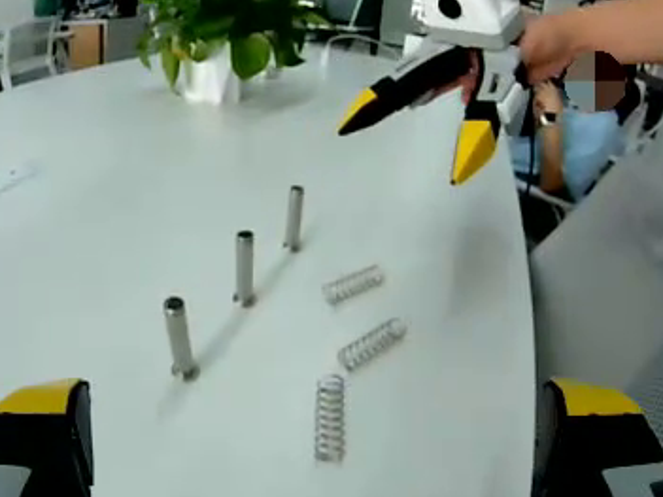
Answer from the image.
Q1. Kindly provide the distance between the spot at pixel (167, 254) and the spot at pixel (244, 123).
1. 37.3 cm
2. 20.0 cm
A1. 1. 37.3 cm

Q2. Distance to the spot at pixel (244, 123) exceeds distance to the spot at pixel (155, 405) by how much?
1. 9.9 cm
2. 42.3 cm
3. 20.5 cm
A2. 2. 42.3 cm

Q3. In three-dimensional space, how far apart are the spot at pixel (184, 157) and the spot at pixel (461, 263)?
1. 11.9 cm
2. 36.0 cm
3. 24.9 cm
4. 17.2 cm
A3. 2. 36.0 cm

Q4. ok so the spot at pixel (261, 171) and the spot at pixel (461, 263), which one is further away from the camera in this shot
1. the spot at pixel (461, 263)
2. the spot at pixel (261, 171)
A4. 2. the spot at pixel (261, 171)

